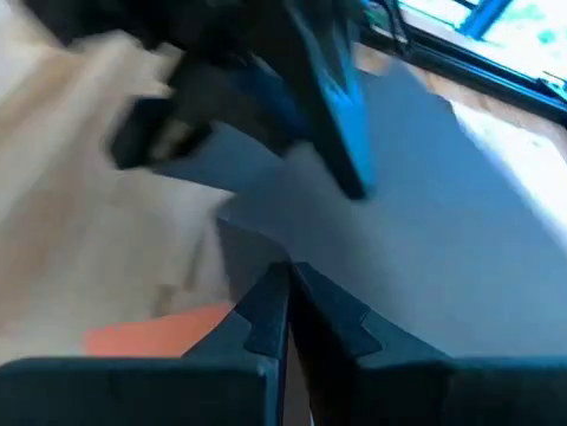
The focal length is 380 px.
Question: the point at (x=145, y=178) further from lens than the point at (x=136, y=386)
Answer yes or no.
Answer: yes

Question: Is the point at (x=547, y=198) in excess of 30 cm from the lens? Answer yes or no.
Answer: yes

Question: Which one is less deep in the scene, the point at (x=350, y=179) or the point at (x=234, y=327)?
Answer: The point at (x=234, y=327), I think.

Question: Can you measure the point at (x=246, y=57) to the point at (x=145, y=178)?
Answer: They're about 12.7 cm apart.

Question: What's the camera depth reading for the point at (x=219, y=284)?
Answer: Its depth is about 22.3 cm.

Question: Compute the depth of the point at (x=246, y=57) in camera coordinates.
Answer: About 15.4 cm.

